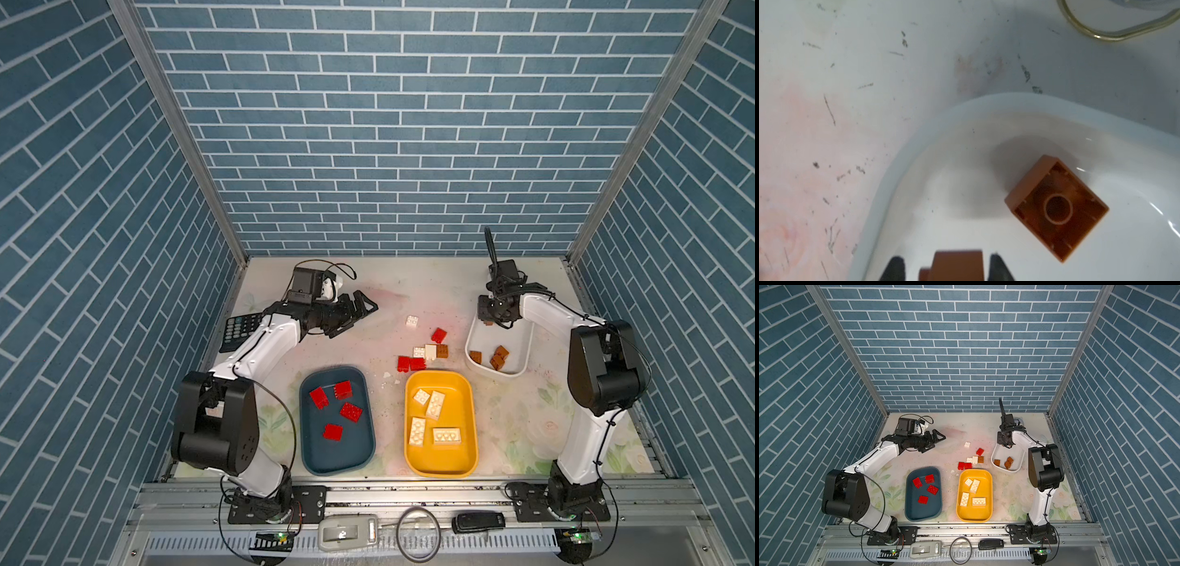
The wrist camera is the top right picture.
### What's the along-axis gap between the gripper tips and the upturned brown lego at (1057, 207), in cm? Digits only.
3

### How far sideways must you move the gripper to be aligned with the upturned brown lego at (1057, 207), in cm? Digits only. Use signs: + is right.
+6

